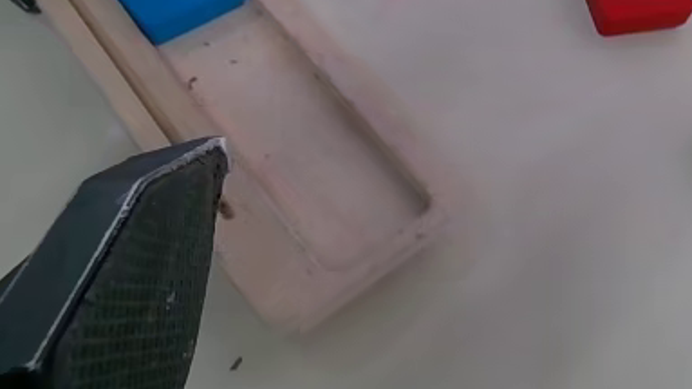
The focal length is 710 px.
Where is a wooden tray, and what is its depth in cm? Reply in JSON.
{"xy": [333, 194], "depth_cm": 18.9}
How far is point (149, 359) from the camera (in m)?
0.07
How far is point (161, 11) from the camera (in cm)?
20.7
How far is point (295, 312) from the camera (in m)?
0.17
